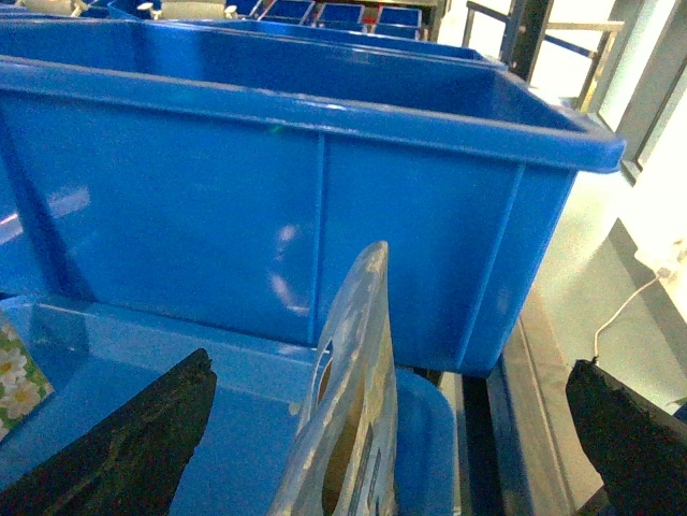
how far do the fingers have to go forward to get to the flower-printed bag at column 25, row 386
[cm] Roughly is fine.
11
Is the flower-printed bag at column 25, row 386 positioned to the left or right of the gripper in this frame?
left
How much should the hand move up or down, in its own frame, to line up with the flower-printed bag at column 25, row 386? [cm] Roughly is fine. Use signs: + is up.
-12
